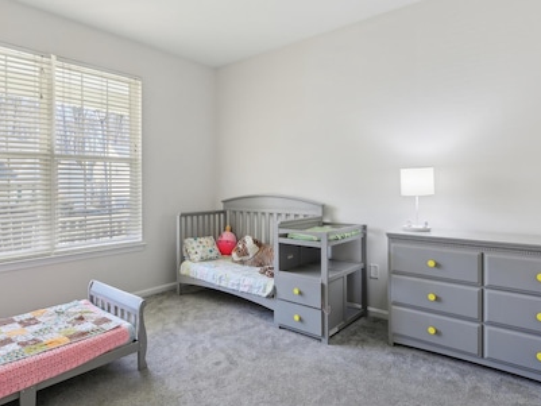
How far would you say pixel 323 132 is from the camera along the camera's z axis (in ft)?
12.0

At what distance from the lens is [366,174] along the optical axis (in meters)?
3.40

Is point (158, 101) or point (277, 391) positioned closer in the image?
point (277, 391)

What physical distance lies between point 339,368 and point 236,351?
0.71 meters

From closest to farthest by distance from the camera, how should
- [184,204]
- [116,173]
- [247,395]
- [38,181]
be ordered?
[247,395] → [38,181] → [116,173] → [184,204]

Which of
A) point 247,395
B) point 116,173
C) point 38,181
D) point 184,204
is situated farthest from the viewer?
point 184,204

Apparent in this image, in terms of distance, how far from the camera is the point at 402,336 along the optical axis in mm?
2745

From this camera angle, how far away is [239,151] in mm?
4310

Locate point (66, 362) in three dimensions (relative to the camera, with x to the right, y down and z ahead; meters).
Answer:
(-1.14, 0.88, 1.94)

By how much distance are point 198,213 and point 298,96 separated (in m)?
1.70

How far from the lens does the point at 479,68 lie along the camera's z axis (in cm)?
282

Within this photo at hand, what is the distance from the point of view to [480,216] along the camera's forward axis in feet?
9.46

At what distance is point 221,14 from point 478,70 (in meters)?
2.08

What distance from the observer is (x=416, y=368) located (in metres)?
2.46

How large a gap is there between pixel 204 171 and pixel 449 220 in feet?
8.80

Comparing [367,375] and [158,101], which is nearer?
[367,375]

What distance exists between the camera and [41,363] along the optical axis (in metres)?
1.84

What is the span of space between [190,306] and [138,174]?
146 cm

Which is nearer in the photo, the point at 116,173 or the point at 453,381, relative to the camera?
the point at 453,381

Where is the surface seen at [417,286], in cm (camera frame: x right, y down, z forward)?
(101, 58, 265)

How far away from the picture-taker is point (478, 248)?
8.03ft

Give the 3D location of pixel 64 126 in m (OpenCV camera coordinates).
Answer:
(-1.85, -0.69, 3.05)

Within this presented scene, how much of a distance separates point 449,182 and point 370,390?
170cm
